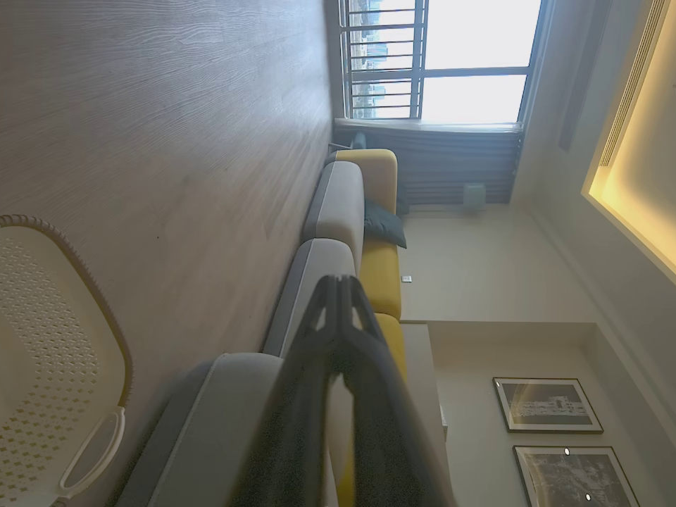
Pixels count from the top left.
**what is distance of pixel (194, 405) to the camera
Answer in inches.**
Around 28.4 inches.

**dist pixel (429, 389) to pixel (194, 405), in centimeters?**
Looks like 166.2 centimeters.

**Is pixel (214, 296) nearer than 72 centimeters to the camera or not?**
no

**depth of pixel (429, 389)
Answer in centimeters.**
The depth is 206.6 centimeters.

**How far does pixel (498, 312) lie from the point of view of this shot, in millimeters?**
Around 2598 millimeters.

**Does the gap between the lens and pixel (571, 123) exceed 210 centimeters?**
yes

